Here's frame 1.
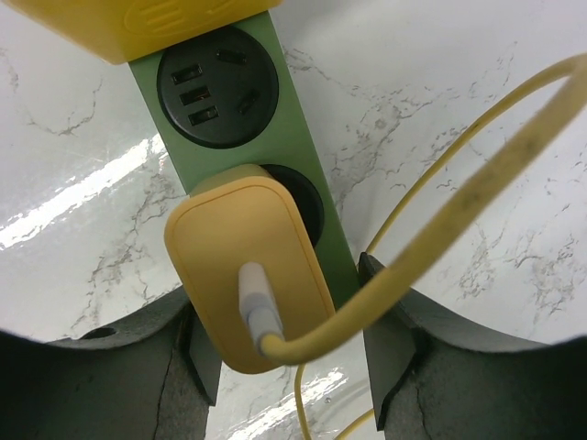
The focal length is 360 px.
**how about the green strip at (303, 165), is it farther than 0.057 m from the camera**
yep

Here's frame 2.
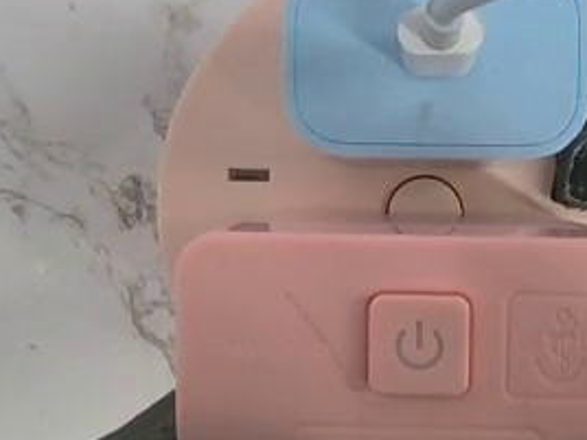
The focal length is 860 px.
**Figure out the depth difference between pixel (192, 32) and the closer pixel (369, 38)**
approximately 0.115 m

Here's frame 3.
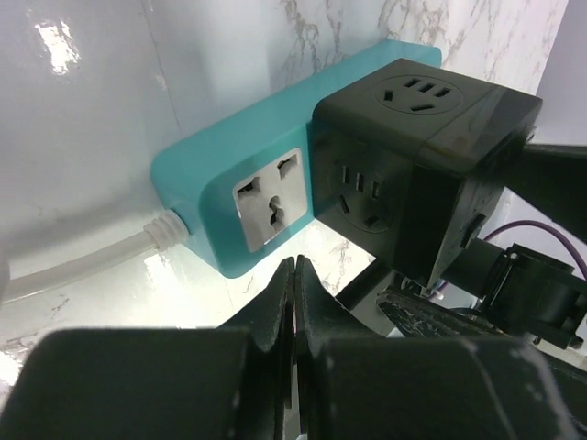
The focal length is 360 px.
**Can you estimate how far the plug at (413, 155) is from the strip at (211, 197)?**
approximately 0.064 m

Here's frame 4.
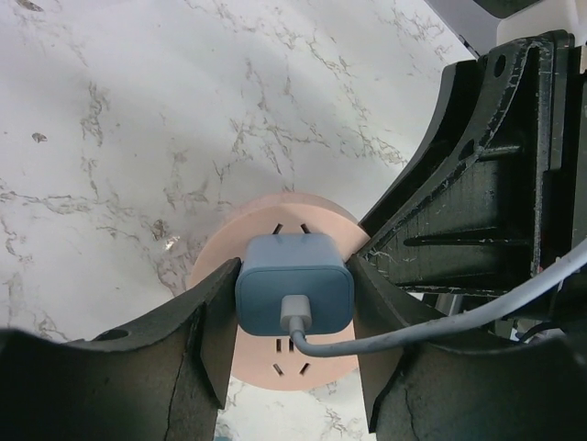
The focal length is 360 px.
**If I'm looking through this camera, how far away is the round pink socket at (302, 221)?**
approximately 0.163 m

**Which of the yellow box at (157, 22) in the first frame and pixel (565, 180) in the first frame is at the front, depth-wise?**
the yellow box at (157, 22) in the first frame

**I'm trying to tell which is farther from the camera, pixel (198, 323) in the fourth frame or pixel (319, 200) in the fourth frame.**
pixel (319, 200) in the fourth frame

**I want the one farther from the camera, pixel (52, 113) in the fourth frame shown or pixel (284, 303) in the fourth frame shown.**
pixel (52, 113) in the fourth frame shown

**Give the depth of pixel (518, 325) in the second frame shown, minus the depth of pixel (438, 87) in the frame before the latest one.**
-0.031 m

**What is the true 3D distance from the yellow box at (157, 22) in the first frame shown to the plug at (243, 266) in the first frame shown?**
approximately 0.063 m

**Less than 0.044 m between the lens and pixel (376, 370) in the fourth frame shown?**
nope

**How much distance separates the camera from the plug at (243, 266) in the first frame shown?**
approximately 0.088 m

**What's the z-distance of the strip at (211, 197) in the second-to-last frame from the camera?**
approximately 0.118 m

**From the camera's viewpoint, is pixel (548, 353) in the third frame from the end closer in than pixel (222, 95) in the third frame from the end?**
yep

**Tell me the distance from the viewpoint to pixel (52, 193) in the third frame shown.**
approximately 0.111 m

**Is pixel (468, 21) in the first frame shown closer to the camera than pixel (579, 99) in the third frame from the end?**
nope

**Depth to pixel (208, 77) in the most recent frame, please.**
approximately 0.258 m

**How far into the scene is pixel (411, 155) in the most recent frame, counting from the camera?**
approximately 0.346 m

